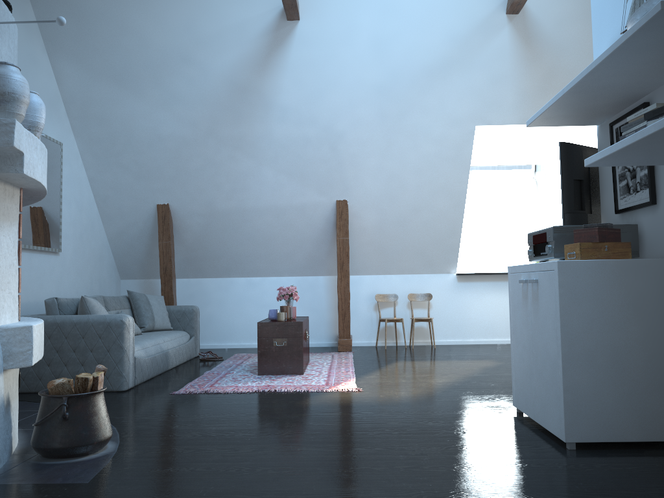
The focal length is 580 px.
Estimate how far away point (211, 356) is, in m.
6.459
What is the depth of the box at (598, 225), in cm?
303.9
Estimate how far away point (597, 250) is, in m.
2.973
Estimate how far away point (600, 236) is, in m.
2.983
